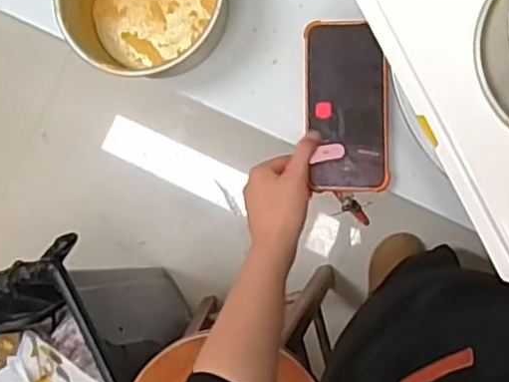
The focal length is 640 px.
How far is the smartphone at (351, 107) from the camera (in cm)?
62.1
